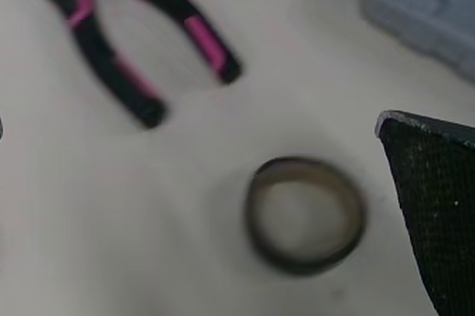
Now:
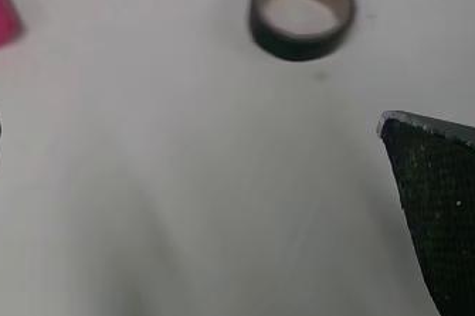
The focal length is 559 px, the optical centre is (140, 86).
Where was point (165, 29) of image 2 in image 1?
[152, 250]
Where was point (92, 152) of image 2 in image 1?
out of view
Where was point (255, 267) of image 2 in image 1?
out of view
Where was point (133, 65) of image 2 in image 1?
[124, 309]
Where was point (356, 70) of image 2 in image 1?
[375, 279]
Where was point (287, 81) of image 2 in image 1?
[301, 306]
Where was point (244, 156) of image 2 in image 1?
out of view
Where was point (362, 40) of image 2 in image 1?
[374, 236]
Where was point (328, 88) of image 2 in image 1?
[348, 310]
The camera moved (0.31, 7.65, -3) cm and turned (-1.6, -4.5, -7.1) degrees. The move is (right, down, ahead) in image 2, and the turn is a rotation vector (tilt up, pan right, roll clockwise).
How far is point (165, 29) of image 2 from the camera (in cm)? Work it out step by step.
Same point in image 1: (152, 250)
Lens distortion: small
Corrected for the turn = (152, 250) rotated by (1.6, 4.5, 7.1) degrees = (176, 237)
Disparity in y = 237 - 29 = 208 px
Pixels from centre = 237 - 86 = 151 px
Depth = (focal length * move down - pixels from centre * move ahead) / disparity = (559 * 7.65 - 151 * (-3)) / 208 = (4276.35 - (-453)) / 208 = 4729.35 / 208 = 22.7 cm
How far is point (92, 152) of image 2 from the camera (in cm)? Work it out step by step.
Same point in image 1: out of view, so can't triangulate
Depth ≈ 19.6 cm
